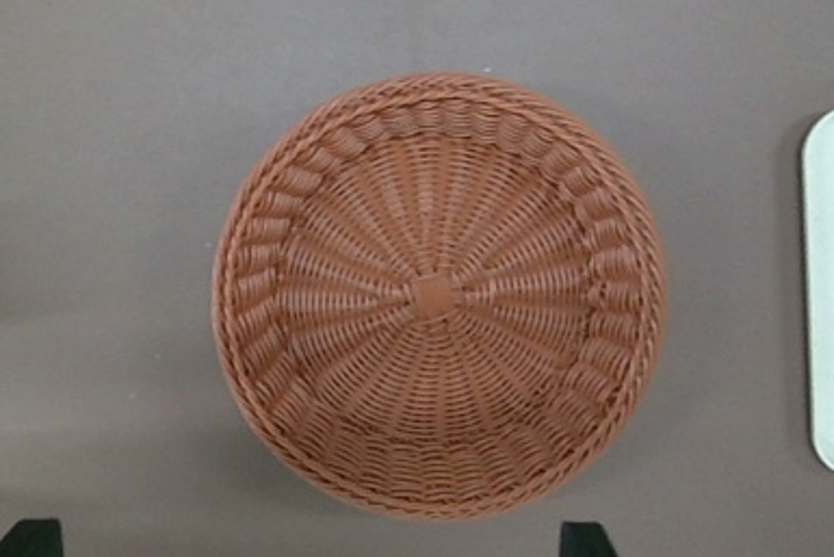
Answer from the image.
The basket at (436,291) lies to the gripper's right.
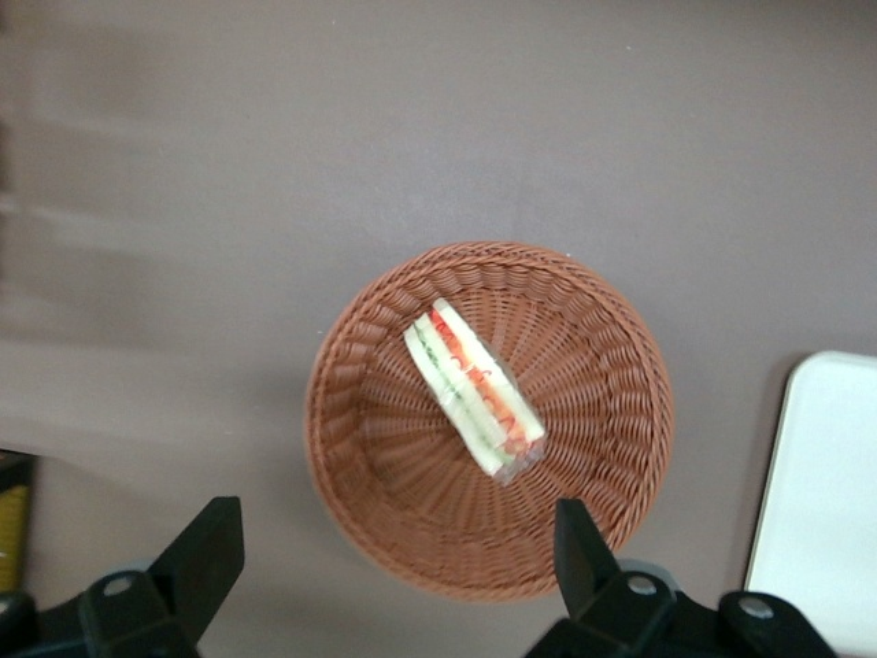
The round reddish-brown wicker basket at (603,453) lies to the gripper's right.
